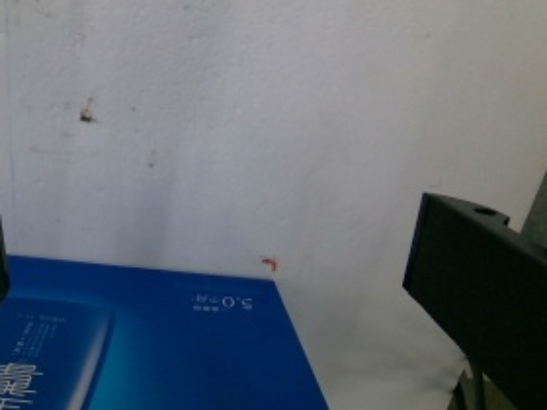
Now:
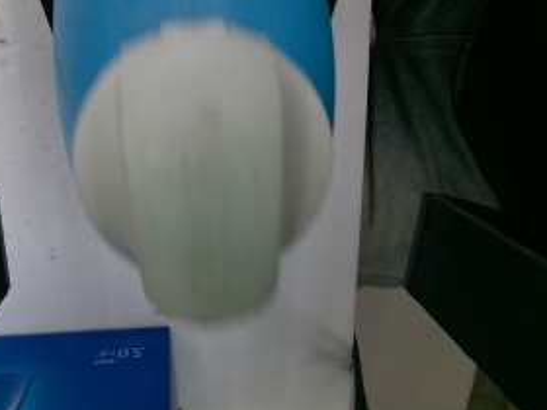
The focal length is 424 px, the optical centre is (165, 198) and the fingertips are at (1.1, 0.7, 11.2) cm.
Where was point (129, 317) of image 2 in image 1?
[229, 261]
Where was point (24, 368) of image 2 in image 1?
[102, 300]
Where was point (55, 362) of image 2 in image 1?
[143, 299]
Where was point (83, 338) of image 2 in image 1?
[175, 278]
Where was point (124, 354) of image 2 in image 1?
[229, 303]
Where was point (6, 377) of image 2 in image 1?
[78, 308]
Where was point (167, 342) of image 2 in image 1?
[277, 298]
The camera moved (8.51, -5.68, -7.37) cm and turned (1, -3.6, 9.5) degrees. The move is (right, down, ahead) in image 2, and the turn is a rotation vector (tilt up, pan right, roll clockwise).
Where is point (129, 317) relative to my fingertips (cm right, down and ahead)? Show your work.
Same point in image 1: (229, 261)
Lens distortion: small
Corrected for the turn = (229, 261) rotated by (-1, 3.6, -9.5) degrees = (267, 256)
Disparity in x = 267 - 129 = 138 px
Pixels from centre = 267 - 165 = 102 px
Depth = (focal length * move right - pixels from centre * move ahead) / disparity = (424 * 8.51 - 102 * (-7.37)) / 138 = (3608.24 - (-751.74)) / 138 = 4359.98 / 138 = 31.6 cm
Right of the camera = (x - centre x) * depth / focal length = (129 - 165) * 31.6 / 424 = -2.7 cm
Down from the camera = (y - centre y) * depth / focal length = (317 - 198) * 31.6 / 424 = 8.9 cm
Offset = (right, down, depth) - fingertips = (-2.7, 8.9, 31.6) - (1.1, 0.7, 11.2) = (-3.8, 8.2, 20.4) cm
Would the fingertips close on that exact spot? no
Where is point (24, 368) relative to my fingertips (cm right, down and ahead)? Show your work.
Same point in image 1: (102, 300)
Lens distortion: small
Corrected for the turn = (102, 300) rotated by (-1, 3.6, -9.5) degrees = (147, 314)
Disparity in x = 147 - 24 = 123 px
Pixels from centre = 147 - 165 = -18 px
Depth = (focal length * move right - pixels from centre * move ahead) / disparity = (424 * 8.51 - (-18) * (-7.37)) / 123 = (3608.24 - 132.66) / 123 = 3475.58 / 123 = 28.3 cm
Right of the camera = (x - centre x) * depth / focal length = (24 - 165) * 28.3 / 424 = -9.4 cm
Down from the camera = (y - centre y) * depth / focal length = (368 - 198) * 28.3 / 424 = 11.3 cm
Offset = (right, down, depth) - fingertips = (-9.4, 11.3, 28.3) - (1.1, 0.7, 11.2) = (-10.5, 10.6, 17.1) cm
Would the fingertips close on that exact spot? no
